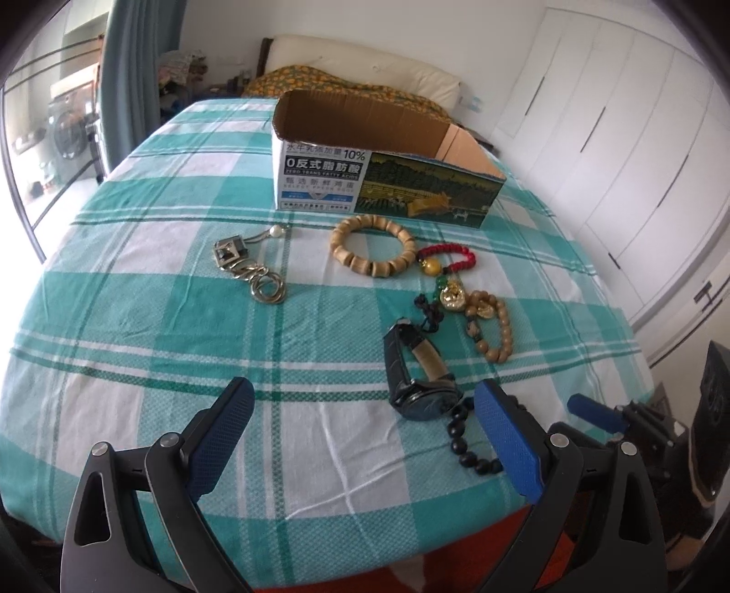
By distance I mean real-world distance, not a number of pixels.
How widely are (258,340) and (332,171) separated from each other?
177 mm

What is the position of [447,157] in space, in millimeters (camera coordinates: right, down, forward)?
(151, -256, 434)

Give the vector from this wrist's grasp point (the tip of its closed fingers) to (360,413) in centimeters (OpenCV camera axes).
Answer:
(-0.1, 3.7, 4.2)

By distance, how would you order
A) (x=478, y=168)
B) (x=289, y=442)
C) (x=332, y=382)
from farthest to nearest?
(x=478, y=168) → (x=332, y=382) → (x=289, y=442)

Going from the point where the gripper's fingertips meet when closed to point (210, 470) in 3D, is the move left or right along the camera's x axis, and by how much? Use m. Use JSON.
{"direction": "left", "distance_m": 0.048}

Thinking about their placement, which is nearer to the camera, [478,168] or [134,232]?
[134,232]

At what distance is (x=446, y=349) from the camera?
223 mm

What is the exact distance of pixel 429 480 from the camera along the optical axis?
0.498 ft

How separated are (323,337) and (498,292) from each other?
0.665 ft

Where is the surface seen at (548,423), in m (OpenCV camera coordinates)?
(0.167, 0.109, 0.195)

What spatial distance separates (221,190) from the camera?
28.2 cm

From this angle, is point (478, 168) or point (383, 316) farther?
point (478, 168)

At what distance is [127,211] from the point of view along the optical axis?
0.23 m

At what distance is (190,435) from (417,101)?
252.2cm

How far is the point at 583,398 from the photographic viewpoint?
0.16 metres

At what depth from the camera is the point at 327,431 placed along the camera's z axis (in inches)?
6.29

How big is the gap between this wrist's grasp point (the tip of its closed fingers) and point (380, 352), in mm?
76

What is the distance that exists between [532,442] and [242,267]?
0.731 feet

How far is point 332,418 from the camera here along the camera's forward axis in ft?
0.54

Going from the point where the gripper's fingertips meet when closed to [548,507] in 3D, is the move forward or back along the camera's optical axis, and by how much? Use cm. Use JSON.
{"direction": "back", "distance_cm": 9.0}

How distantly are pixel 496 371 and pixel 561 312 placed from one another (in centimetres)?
17.3

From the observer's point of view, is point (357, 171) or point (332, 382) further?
point (357, 171)

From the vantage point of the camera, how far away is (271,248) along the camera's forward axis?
24.4 centimetres

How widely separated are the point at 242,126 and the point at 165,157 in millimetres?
172

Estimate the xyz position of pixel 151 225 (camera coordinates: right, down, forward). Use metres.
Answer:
(-0.217, -0.079, 0.223)

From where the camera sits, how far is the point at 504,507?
143 millimetres

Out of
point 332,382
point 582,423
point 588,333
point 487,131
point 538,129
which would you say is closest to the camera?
point 332,382
